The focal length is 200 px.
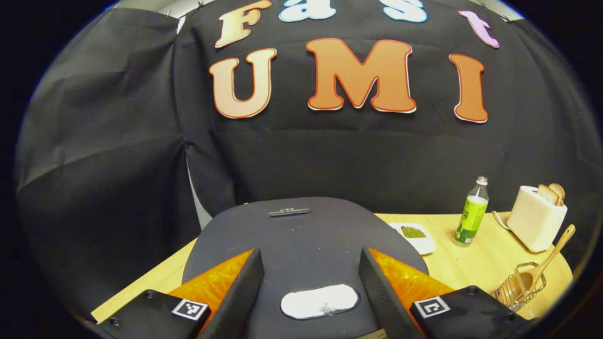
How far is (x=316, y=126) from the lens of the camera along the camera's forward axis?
0.652 meters

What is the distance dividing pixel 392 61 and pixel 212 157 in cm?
88.8

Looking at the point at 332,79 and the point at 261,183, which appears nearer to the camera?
the point at 332,79

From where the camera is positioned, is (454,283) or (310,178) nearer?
(454,283)

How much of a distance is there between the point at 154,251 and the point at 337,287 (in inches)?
35.96

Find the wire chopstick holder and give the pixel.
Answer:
(519, 284)

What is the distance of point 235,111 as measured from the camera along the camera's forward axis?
728mm

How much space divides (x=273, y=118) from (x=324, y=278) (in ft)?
2.138

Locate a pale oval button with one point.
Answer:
(320, 301)

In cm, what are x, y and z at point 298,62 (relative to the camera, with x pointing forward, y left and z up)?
(59.4, 1.3, 42.5)

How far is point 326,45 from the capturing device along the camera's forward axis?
0.545 metres

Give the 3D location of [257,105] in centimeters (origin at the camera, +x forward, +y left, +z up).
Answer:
(69.3, 16.5, 27.3)

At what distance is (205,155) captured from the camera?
88.0 cm

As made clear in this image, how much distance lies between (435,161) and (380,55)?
451 millimetres

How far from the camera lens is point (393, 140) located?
59.3 cm

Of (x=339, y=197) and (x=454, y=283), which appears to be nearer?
(x=454, y=283)

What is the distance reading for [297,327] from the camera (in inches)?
3.29

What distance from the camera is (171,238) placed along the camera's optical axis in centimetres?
73.8

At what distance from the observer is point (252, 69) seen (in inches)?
25.69
